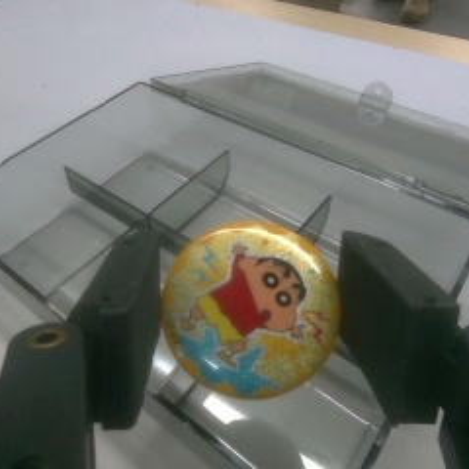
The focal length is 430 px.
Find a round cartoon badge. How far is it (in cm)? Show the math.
Pixel: (251, 298)
Endpoints: (163, 309), (339, 309)
Span in the image = 339 - 163 = 176 px
Actual span ≈ 3.5 cm
Depth = focal length × actual span / span in the image = 430 × 3.5 / 176 = 8.6 cm
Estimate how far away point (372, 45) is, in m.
0.35
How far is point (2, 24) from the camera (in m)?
0.41
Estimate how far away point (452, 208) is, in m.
0.16
